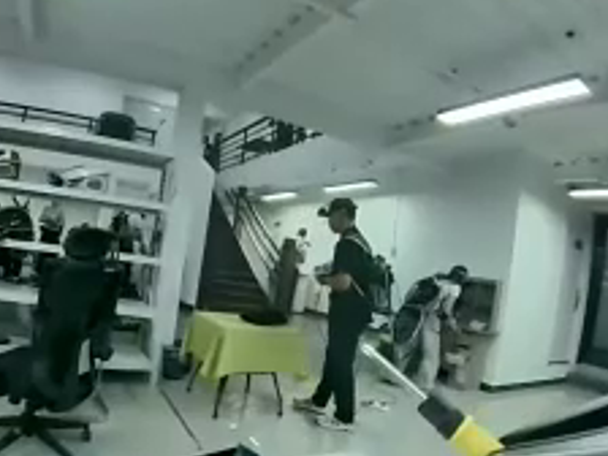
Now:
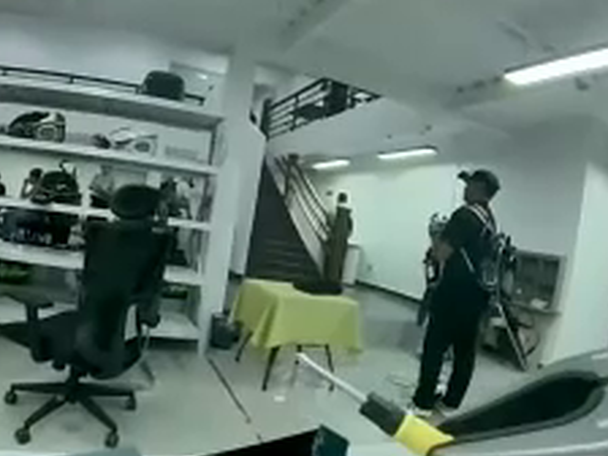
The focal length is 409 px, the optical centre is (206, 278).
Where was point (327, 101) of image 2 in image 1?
[273, 137]
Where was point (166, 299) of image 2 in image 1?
[119, 332]
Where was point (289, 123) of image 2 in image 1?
[238, 157]
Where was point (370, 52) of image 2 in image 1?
[313, 94]
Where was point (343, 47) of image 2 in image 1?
[287, 89]
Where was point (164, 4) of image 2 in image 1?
[117, 45]
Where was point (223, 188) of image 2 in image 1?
[174, 224]
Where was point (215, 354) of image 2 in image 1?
[167, 385]
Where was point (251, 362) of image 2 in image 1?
[201, 391]
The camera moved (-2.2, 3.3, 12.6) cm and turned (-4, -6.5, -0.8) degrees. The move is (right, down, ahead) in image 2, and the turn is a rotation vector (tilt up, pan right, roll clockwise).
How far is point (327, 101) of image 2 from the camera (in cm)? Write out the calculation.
Same point in image 1: (273, 137)
Lens distortion: too large to triangulate
Depth by eye ≈ 572.5 cm
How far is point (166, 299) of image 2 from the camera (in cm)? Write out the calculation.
Same point in image 1: (119, 332)
Lens distortion: small
Corrected for the turn = (119, 332) rotated by (4, 6.5, 0.8) degrees = (166, 302)
Shift in y = 302 − 299 = 3 px, too small to triangulate
Depth by eye ≈ 386.8 cm
